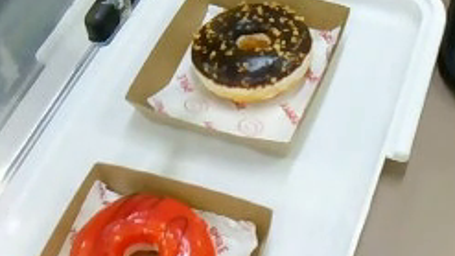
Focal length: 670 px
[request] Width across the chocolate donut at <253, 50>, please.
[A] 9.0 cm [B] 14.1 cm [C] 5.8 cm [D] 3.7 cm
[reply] [A] 9.0 cm
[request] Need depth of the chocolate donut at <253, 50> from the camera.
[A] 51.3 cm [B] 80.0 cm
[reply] [A] 51.3 cm
